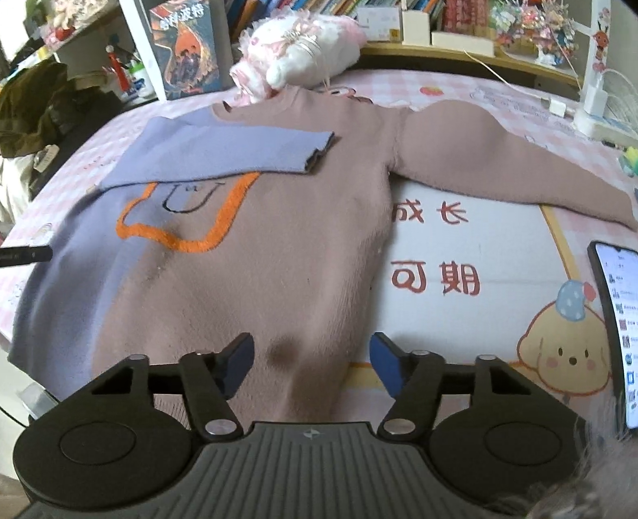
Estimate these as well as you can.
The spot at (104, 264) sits 23.0 cm from the camera.
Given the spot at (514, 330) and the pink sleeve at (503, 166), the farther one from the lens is the pink sleeve at (503, 166).
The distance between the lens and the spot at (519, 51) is 40.1 cm.
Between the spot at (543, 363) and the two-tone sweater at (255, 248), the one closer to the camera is the spot at (543, 363).
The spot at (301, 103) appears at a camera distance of 36.0 cm.
